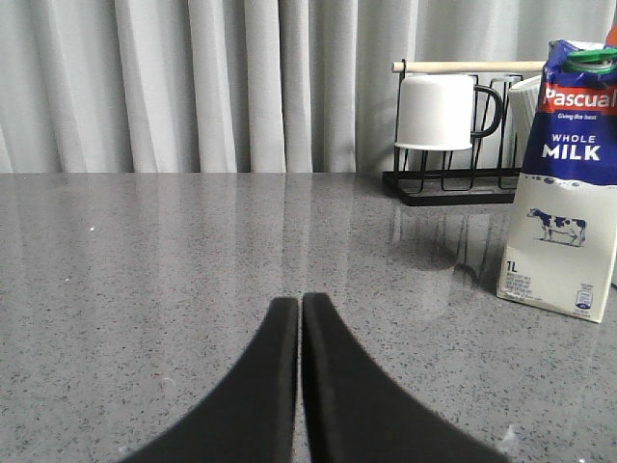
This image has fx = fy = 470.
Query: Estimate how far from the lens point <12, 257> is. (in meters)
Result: Approx. 0.466 m
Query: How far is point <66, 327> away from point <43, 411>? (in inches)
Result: Approx. 3.5 in
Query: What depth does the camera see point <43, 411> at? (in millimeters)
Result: Approx. 270 mm
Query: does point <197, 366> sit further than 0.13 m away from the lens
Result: Yes
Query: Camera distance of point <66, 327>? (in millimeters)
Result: Approx. 349 mm
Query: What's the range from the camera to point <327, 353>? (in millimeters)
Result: Approx. 86 mm
